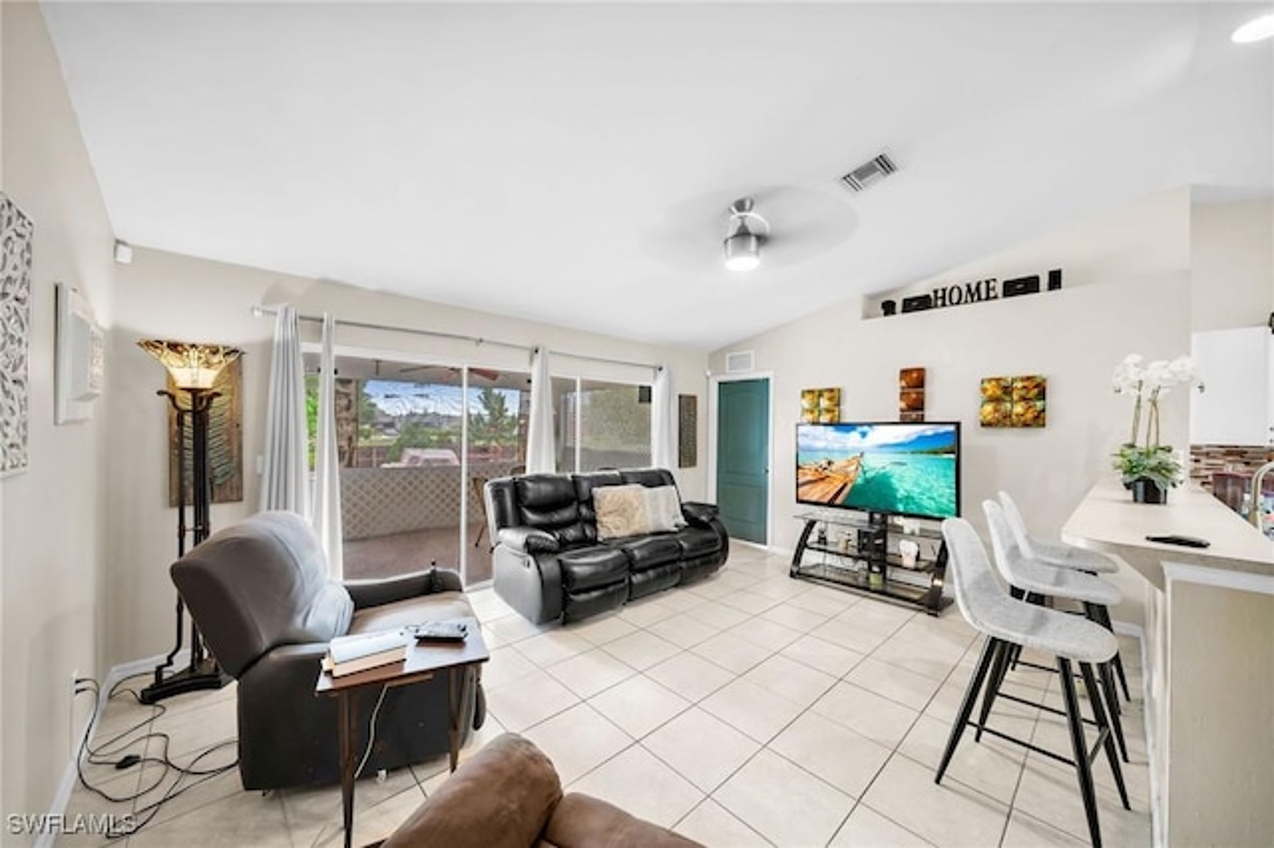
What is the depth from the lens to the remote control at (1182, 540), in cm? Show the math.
Edge pixels: (1146, 536), (1210, 545)
Actual size parallel to the image plane ≈ 18.7 cm
Size in the image = √((1210 − 1146)² + (545 − 536)²) = 65 px
Focal length ≈ 460 px
Depth = focal length × actual size ÷ size in the image = 460 × 18.7 ÷ 65 = 132.3 cm
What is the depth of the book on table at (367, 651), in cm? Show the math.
Edge pixels: (322, 664), (411, 640)
Actual size parallel to the image plane ≈ 31.1 cm
Size in the image = √((411 − 322)² + (664 − 640)²) = 92 px
Depth = focal length × actual size ÷ size in the image = 460 × 31.1 ÷ 92 = 155.5 cm
